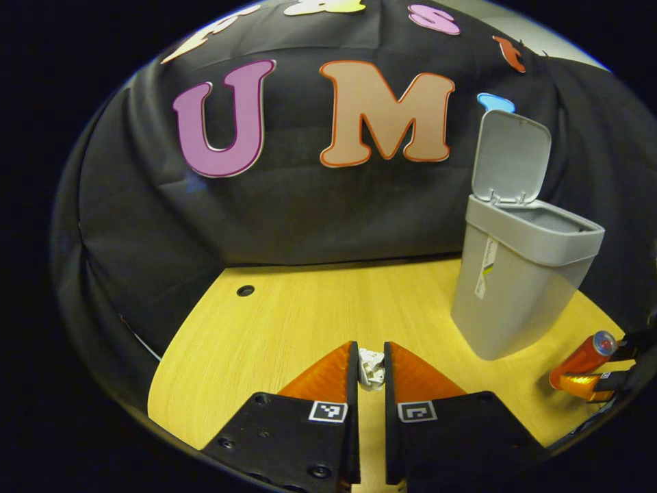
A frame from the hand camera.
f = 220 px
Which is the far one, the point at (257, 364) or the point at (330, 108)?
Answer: The point at (330, 108)
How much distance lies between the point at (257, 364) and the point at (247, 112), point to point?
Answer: Approx. 0.548 metres
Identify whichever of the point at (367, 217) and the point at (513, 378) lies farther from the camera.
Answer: The point at (367, 217)
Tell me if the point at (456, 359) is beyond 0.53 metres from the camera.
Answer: No
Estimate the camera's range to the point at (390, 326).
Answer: Approx. 0.370 metres
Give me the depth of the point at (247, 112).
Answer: Approx. 0.361 metres
